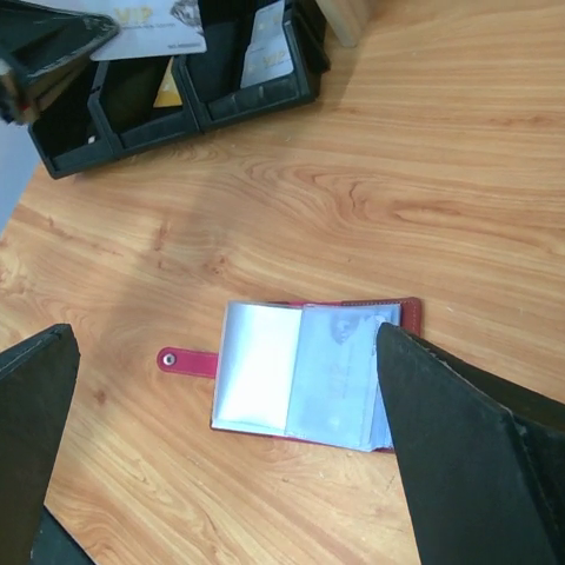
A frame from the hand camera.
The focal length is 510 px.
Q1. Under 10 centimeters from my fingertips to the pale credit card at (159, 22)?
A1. no

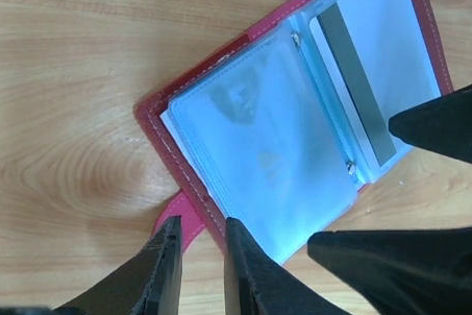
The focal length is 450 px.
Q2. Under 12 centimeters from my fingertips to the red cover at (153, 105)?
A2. yes

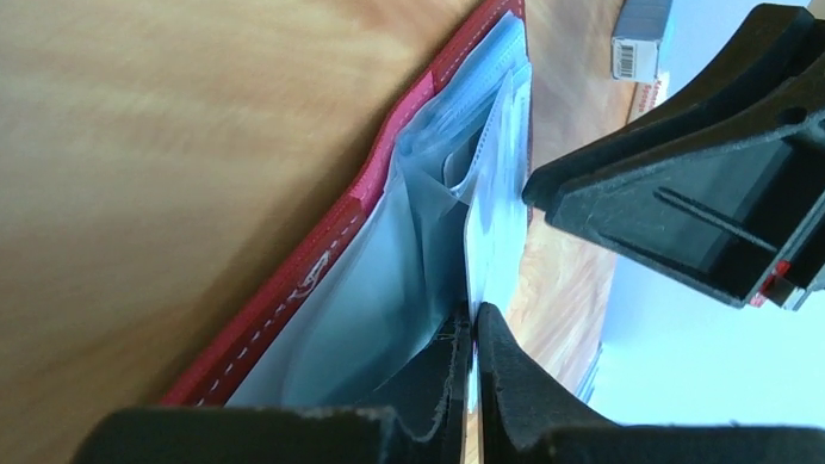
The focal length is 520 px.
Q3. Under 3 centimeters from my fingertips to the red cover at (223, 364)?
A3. no

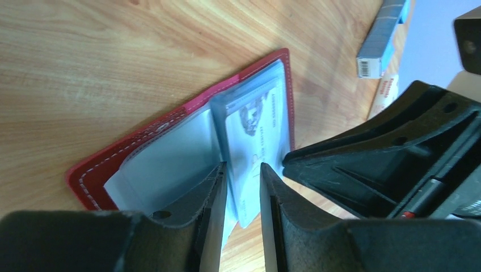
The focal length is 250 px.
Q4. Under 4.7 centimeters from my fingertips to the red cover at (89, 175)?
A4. no

